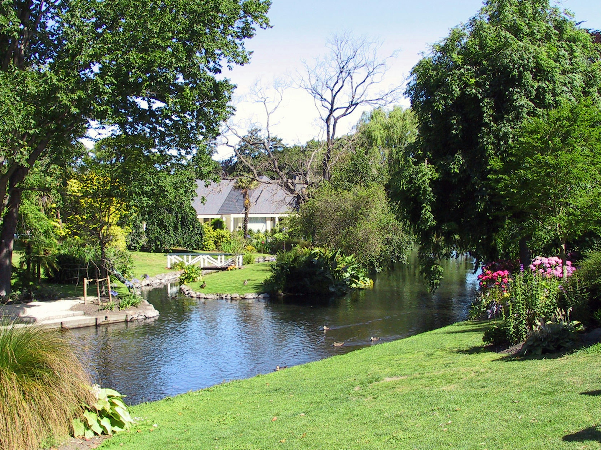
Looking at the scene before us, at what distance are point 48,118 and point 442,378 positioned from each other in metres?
15.9

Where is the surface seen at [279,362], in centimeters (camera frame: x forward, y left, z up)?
(1541, 59, -380)

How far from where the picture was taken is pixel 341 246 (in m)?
33.1

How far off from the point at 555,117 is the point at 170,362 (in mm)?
12216

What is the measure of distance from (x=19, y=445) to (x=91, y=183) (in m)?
17.9

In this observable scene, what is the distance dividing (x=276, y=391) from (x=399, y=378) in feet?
7.24

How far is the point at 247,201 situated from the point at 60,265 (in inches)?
1201

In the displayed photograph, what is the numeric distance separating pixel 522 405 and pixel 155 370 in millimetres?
10632

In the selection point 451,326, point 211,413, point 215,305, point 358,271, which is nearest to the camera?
point 211,413

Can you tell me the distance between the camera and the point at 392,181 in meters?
21.2

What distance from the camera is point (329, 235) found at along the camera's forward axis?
108 ft

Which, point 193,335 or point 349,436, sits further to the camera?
point 193,335

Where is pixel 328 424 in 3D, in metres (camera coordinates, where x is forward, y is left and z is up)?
(7.11, -0.36, -2.54)

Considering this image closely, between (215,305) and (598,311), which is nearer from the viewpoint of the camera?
(598,311)

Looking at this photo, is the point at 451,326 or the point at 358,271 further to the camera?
the point at 358,271

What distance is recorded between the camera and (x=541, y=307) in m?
10.2

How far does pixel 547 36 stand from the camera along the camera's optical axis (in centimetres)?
1931

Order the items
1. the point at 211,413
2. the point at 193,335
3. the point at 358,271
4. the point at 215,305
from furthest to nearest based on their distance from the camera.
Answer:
1. the point at 358,271
2. the point at 215,305
3. the point at 193,335
4. the point at 211,413

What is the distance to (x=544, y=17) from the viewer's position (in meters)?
19.9

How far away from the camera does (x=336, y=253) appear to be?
1245 inches

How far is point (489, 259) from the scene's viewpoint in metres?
21.4

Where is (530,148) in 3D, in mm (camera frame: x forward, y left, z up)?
(14928, -6025, 2002)

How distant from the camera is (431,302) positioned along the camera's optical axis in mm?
25262
